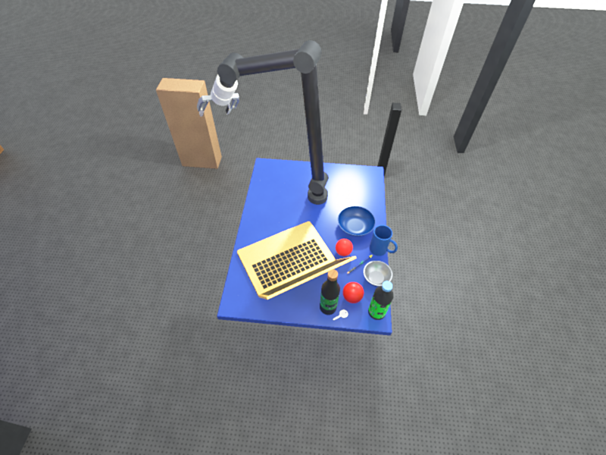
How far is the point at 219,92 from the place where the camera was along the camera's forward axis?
1218mm

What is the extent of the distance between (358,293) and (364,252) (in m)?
0.218

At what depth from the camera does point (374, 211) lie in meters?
1.533

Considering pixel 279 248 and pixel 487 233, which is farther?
pixel 487 233

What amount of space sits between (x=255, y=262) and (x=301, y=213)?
300 millimetres

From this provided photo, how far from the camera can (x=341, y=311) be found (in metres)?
1.262

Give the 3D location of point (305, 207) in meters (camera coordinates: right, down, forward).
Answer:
(0.011, -0.084, 1.542)

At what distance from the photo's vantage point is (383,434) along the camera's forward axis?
1.734 metres

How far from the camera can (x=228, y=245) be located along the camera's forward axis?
2368mm

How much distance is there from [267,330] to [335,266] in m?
1.018

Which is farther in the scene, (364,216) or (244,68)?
(364,216)

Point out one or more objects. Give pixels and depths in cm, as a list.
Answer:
- bottle (381, 301): 113.9 cm
- bowl (377, 273): 135.1 cm
- laptop (287, 260): 137.1 cm

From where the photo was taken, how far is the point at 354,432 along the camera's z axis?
1736 millimetres

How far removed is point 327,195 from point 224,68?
649 mm

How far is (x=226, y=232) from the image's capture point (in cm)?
242.9

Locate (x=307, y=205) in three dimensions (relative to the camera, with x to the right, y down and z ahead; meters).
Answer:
(0.021, -0.094, 1.550)

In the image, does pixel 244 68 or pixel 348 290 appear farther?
pixel 348 290

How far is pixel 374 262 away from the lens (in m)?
1.349
